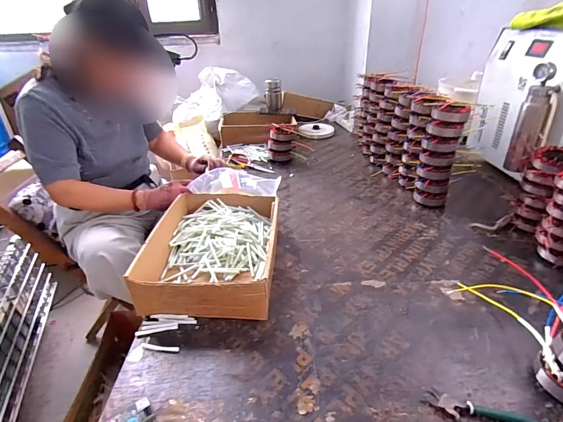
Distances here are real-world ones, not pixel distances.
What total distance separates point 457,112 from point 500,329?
49.6 cm

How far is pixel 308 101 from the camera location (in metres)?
1.709

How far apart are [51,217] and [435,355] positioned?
1101 mm

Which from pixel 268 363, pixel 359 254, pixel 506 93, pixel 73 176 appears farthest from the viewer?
pixel 506 93

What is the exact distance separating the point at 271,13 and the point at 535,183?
1.652 meters

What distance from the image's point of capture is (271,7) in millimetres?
1865

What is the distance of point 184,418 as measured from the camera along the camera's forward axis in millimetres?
450

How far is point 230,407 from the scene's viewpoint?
18.15 inches

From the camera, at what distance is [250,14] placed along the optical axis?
1.867 m

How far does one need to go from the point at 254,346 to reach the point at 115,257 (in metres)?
0.431

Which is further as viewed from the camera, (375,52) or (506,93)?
(375,52)

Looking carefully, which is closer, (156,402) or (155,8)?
(156,402)

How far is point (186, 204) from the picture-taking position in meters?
0.816

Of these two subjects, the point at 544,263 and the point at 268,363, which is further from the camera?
the point at 544,263

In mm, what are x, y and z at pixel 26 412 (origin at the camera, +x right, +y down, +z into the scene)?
(-776, 614, 1027)

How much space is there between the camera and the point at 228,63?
1.943 m

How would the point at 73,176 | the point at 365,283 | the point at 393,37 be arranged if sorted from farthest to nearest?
the point at 393,37 → the point at 73,176 → the point at 365,283

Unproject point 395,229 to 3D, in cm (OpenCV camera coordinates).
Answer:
(28.5, 4.6, 84.4)

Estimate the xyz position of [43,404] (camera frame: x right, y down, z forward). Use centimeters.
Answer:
(-74.4, 60.6, 105.6)

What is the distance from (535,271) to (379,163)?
55.3 cm

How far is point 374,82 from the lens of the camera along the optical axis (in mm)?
1126

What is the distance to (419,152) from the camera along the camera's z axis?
3.011 ft

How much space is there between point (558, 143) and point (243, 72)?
5.319 feet
